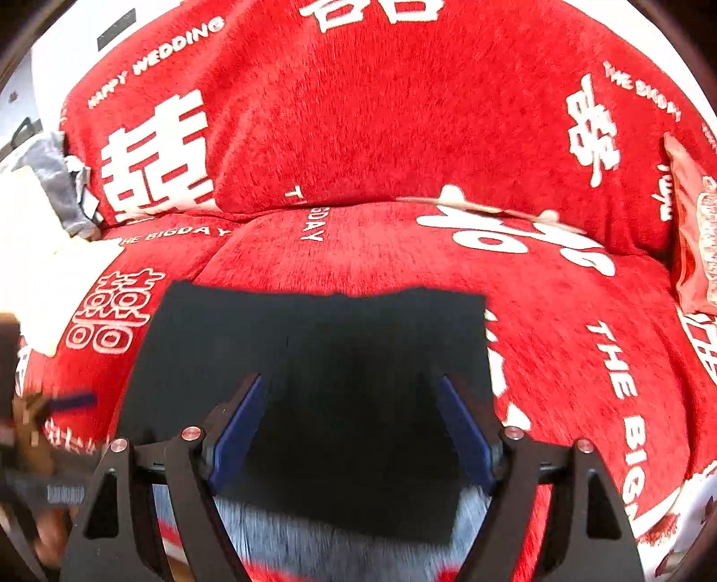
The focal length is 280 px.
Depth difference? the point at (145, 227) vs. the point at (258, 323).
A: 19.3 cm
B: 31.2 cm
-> B: 31.2 cm
